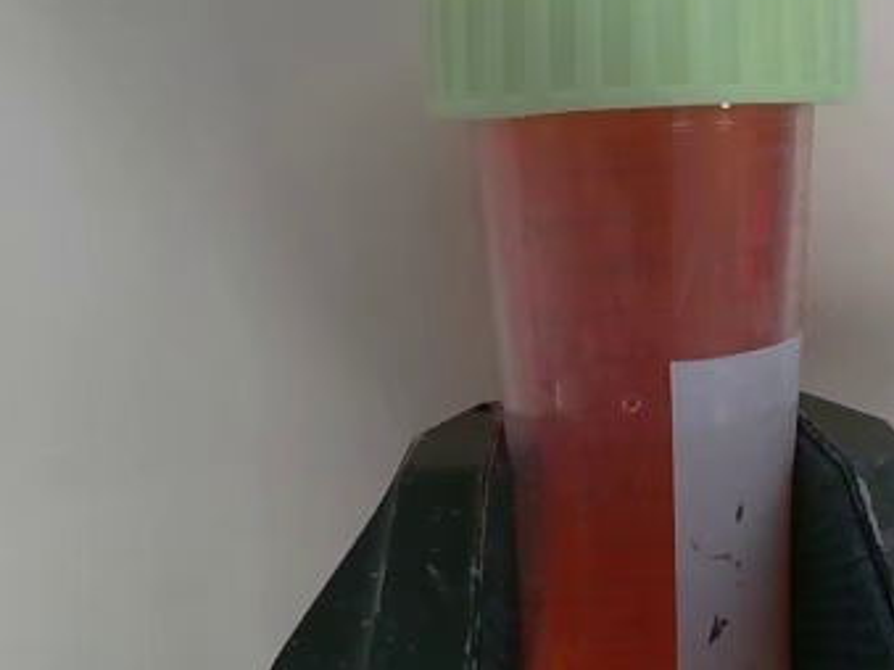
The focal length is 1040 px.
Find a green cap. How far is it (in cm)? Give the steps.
Location: (613, 14)
Endpoints: (427, 27), (854, 6)
Apparent span = √((854 - 427)² + (27 - 6)²) = 428 px
Physical span ≈ 3.1 cm
Distance from the camera = focal length × physical span / apparent span = 1040 × 3.1 / 428 = 7.5 cm
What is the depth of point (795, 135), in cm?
7.8
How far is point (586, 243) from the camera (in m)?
0.075
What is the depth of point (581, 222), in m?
0.075
